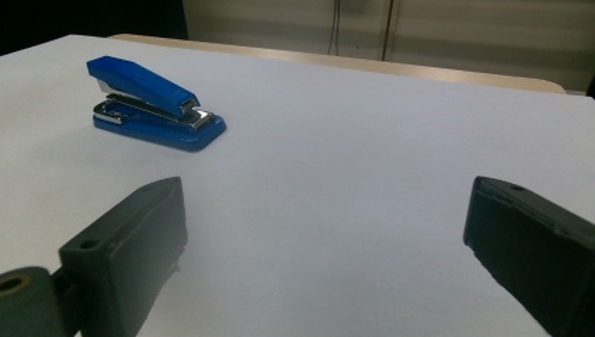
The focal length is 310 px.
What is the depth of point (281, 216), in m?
0.20
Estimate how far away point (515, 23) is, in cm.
120.1
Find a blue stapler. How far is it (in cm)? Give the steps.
Location: (149, 111)
Opposite edges: (145, 139), (161, 76)
Size in the image = √((161 - 145)² + (139 - 76)²) = 65 px
Real size ≈ 5.8 cm
Depth = focal length · real size / size in the image = 310 · 5.8 / 65 = 27.7 cm
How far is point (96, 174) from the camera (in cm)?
24.1
